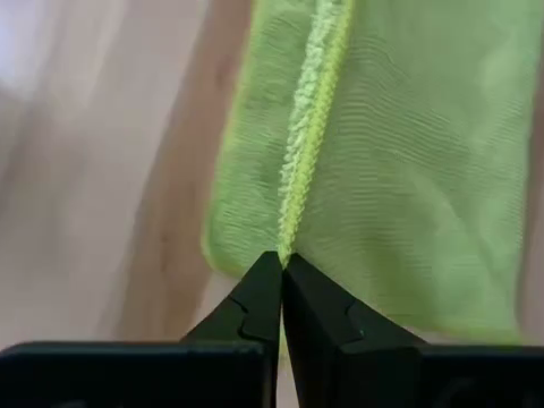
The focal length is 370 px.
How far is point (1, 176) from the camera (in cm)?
18.9
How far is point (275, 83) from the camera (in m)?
0.18
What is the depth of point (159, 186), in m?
0.19
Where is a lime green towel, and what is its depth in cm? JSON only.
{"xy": [372, 173], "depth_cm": 16.5}
